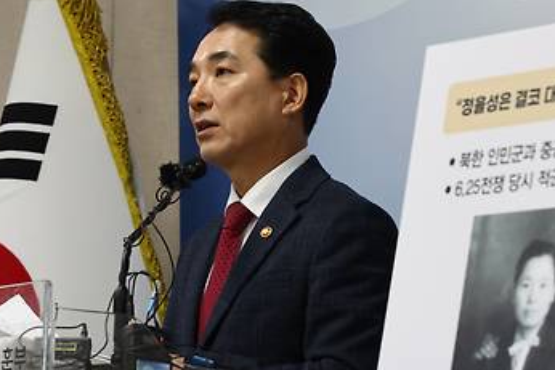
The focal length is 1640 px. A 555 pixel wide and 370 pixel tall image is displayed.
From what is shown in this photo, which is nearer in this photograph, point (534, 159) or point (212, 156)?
point (534, 159)

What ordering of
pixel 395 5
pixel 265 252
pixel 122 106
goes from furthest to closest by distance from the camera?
1. pixel 122 106
2. pixel 395 5
3. pixel 265 252

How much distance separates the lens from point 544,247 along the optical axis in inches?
78.6

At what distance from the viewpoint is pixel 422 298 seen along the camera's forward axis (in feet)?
6.95

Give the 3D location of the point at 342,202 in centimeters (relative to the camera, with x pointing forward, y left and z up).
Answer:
(287, -11, -3)

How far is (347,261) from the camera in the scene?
2786mm

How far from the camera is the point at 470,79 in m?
2.19

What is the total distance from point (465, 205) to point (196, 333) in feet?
3.07

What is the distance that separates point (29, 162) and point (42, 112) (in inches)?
5.3

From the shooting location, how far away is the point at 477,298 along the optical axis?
6.73 ft

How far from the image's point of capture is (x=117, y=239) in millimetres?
4153

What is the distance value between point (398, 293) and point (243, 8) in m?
1.13

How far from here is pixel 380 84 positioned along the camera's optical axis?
376 centimetres

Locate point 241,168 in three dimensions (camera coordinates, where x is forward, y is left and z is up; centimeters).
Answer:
(307, 7, 3)

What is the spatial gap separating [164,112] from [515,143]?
2.50 meters

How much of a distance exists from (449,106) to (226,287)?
0.77m

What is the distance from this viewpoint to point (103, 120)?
4.26 metres

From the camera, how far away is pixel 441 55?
2247 millimetres

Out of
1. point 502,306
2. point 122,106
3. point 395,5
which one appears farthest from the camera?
point 122,106

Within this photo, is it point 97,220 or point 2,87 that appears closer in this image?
point 97,220

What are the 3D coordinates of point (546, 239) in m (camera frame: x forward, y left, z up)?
(2.00, -0.33, -0.07)

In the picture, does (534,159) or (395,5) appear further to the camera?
(395,5)

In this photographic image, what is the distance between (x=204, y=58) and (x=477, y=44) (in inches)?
39.3
